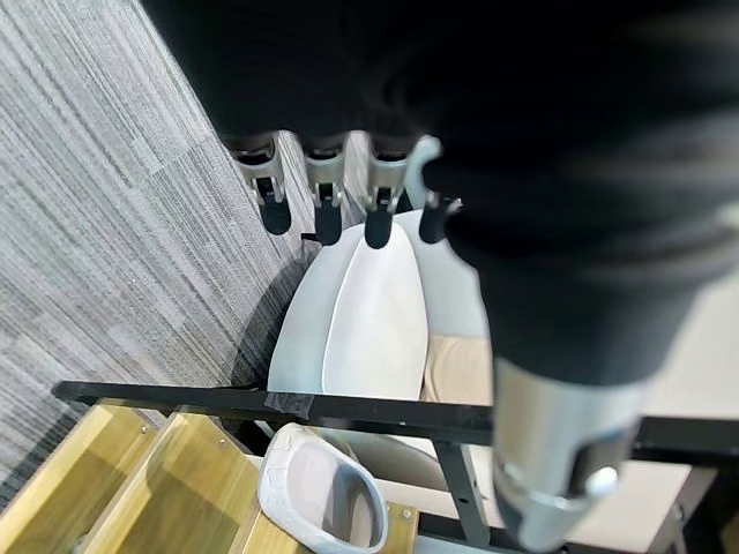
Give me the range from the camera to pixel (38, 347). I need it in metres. 0.555 metres
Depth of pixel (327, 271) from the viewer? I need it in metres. 0.938 metres
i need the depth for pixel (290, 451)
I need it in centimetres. 36.0 centimetres
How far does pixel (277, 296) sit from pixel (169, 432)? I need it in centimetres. 62.7 centimetres
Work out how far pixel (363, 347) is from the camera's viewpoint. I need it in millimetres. 741 millimetres
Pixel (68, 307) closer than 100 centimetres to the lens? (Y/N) Y
